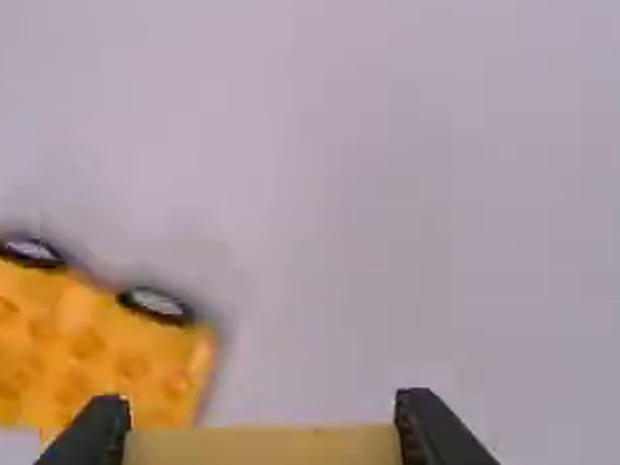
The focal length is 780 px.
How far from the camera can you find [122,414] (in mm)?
89

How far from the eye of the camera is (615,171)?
25.8cm

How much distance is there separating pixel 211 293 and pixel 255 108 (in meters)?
0.065

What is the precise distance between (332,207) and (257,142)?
0.034 m

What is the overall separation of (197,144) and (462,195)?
0.298ft

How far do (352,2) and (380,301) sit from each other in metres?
0.101

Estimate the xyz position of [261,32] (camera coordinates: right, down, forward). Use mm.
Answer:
(-17, -68, 261)

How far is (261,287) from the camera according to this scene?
27.0 cm

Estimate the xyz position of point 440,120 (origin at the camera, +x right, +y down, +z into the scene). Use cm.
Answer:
(4.3, -3.8, 26.0)

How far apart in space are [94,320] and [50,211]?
4.8 centimetres

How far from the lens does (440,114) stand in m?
0.260

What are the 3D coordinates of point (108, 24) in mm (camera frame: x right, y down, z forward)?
(-71, -73, 263)

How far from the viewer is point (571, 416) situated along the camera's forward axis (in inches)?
10.53

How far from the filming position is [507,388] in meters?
0.268

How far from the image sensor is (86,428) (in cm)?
8.2

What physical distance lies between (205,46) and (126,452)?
0.196 meters

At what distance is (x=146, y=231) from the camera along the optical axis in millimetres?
270

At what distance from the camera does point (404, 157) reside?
262 millimetres
